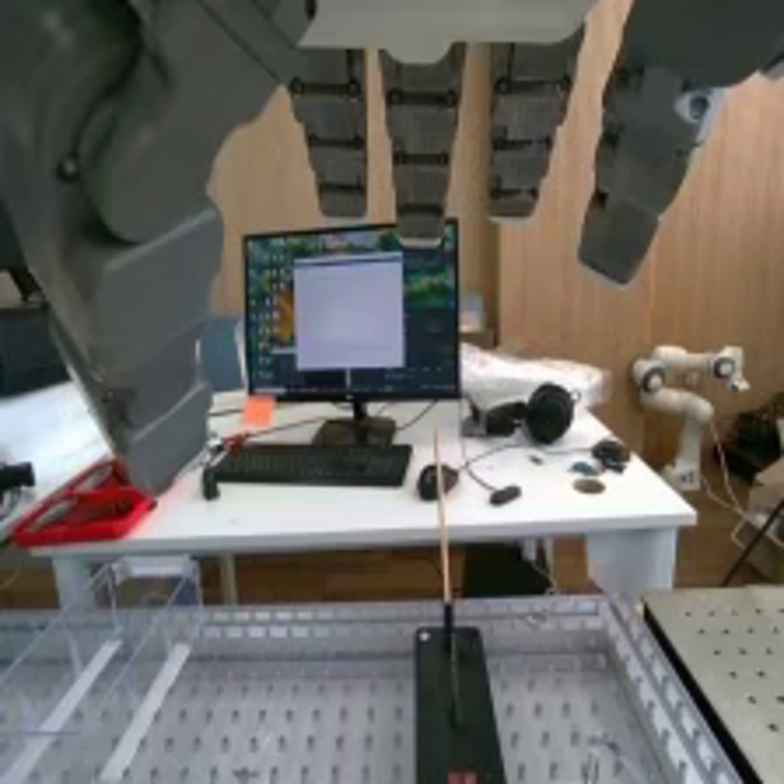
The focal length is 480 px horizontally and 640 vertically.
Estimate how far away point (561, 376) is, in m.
1.245
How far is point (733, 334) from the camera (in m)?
2.862
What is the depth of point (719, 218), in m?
2.748
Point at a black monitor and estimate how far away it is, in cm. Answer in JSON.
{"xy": [358, 316], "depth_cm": 118.4}
